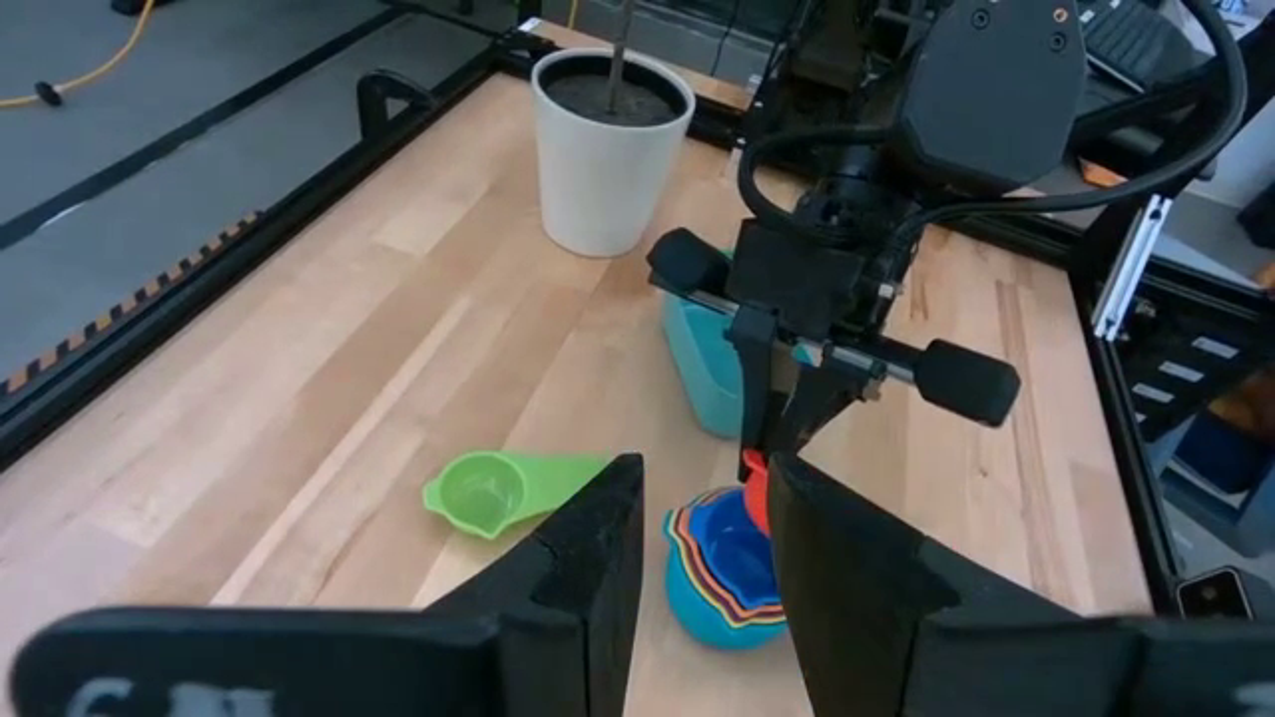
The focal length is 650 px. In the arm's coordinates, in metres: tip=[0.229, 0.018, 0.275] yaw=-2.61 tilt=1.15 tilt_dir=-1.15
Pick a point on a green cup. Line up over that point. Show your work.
Green cup: pixel (493, 488)
Where the gripper would land: below the picture
Offset right in the picture ≈ -0.046 m
Offset up in the picture ≈ 0.171 m
Picture right, in the arm's axes = (cos(yaw), sin(yaw)) = (cos(-2.61), sin(-2.61)) = (-0.862, -0.507)
Picture up, in the arm's axes = (-sin(yaw), cos(yaw)) = (0.507, -0.862)
Move = offset right × picture right + offset up × picture up = -0.046 × (-0.862, -0.507) + 0.171 × (0.507, -0.862) = (0.126, -0.124) m
Goal = tip + move = (0.229, 0.018) + (0.126, -0.124) = (0.355, -0.106) m
Length of the move = √(0.126² + (-0.124)²) = 0.177 m
Already lined up (within 0.02 m)? 0.177 ≥ 0.02, so no
